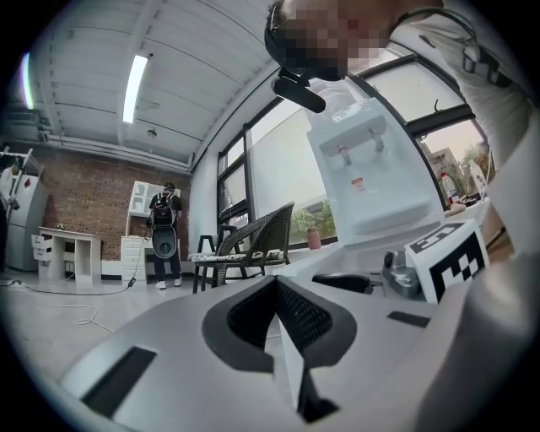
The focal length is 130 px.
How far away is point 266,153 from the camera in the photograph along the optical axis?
1.625 metres

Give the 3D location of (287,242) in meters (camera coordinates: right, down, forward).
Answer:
(0.074, 0.139, 0.640)

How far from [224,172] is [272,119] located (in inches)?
48.45

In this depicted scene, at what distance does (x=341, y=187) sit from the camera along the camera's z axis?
36.9cm

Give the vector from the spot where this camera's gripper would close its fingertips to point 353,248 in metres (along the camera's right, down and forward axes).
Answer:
(0.232, 0.046, 0.230)

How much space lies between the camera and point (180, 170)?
8.746 feet

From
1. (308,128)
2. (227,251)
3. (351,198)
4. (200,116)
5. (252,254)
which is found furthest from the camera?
(200,116)

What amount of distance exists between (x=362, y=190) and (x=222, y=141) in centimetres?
269.9

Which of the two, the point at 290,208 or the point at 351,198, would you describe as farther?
the point at 290,208

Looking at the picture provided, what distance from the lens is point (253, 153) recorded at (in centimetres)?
182.1

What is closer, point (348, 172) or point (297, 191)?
point (348, 172)

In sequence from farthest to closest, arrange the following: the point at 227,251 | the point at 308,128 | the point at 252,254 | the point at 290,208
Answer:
the point at 308,128 → the point at 227,251 → the point at 290,208 → the point at 252,254

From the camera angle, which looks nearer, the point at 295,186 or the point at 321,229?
the point at 321,229

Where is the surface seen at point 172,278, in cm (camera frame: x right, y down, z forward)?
(-142.6, 89.2, 143.0)

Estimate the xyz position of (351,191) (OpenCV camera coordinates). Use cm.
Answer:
(24.1, -7.2, 35.3)

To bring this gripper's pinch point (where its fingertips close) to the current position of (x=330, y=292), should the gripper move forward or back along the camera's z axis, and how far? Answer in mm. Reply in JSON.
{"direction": "back", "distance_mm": 36}

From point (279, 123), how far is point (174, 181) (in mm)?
2735

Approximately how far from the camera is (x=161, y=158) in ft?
6.913

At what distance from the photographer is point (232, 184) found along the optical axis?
2.211 meters

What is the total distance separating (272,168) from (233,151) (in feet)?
4.467

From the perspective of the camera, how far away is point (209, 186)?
2.175 metres

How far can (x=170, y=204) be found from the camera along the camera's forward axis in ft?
4.989

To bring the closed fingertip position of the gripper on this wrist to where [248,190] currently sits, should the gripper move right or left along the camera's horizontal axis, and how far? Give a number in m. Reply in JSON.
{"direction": "left", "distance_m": 0.326}

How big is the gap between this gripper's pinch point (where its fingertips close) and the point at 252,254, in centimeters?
31.3

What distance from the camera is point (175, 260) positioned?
5.005 feet

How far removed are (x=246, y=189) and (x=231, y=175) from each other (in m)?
0.825

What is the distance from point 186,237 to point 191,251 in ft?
1.475
